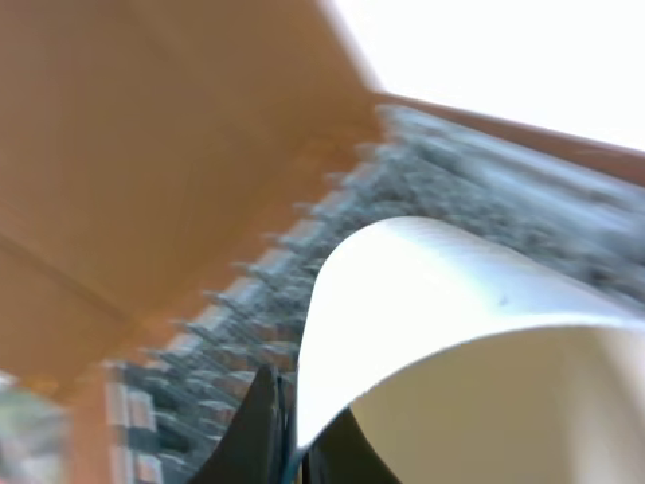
Measure how much further back the spot at pixel (11,31) is relative to the spot at pixel (523,226). -> 67 millimetres.
Tell me the distance from the viewpoint to the spot at pixel (22,344). -> 678 millimetres.
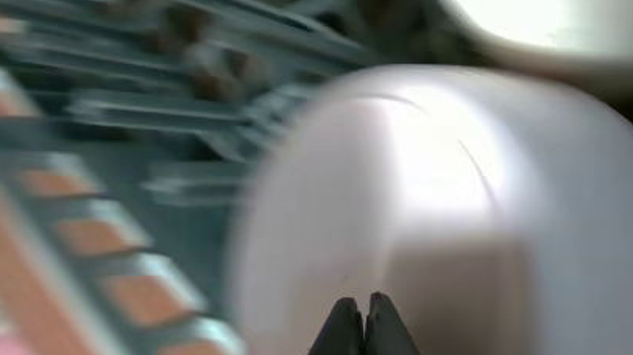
Measure how much further back the spot at pixel (187,170) is relative to the spot at pixel (488,53). -> 78 millimetres.
Tell me the distance from the viewpoint to the spot at pixel (97,24). -> 313 millimetres.
